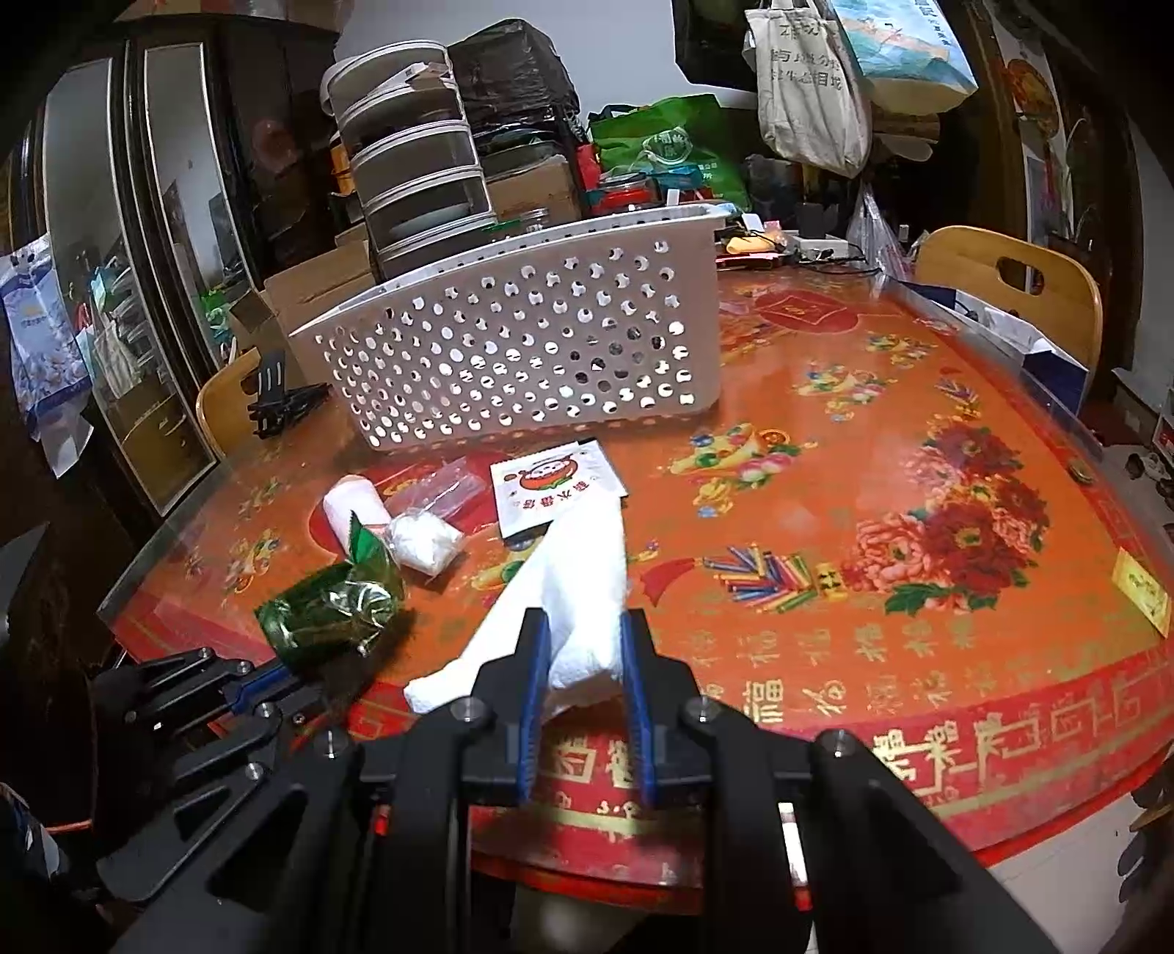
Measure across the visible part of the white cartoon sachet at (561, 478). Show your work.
True span ≈ 6.6 cm
Edges: (495, 504), (608, 461)
Span in the image = √((608 − 495)² + (504 − 461)²) = 121 px
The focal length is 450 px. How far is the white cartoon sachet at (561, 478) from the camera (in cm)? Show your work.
Distance = focal length × true span ÷ span in the image = 450 × 6.6 ÷ 121 = 24.5 cm
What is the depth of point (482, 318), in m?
0.232
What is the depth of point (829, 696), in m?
0.125
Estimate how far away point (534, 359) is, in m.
0.252
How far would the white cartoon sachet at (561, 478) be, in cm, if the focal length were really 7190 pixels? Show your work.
Distance = focal length × true span ÷ span in the image = 7190 × 6.6 ÷ 121 = 392.2 cm
